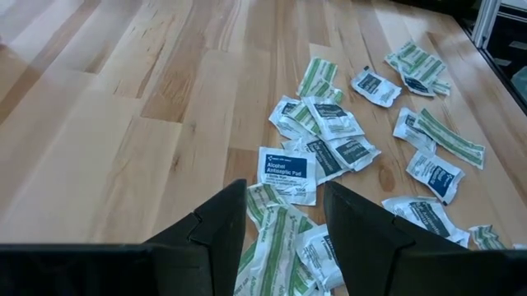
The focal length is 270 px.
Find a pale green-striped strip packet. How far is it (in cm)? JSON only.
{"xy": [467, 150], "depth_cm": 30.1}
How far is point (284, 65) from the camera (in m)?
0.33
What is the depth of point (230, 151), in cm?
23.8
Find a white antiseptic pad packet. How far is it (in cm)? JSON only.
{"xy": [286, 167], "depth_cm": 23.6}
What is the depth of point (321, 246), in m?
0.20
